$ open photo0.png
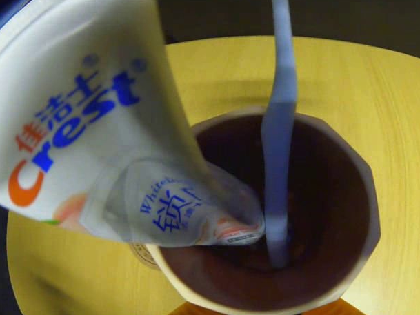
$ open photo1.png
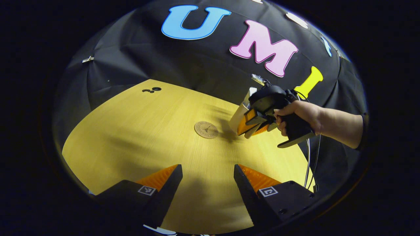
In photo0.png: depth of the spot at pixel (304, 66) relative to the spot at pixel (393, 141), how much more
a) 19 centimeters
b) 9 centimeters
b)
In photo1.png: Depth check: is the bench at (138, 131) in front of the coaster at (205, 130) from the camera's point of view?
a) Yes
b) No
a)
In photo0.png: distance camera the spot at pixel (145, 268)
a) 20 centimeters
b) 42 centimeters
a)
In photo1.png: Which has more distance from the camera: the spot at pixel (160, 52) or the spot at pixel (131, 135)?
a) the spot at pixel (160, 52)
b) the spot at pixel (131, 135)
a)
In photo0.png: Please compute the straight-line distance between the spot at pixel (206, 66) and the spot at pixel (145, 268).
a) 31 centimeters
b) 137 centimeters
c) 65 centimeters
a)
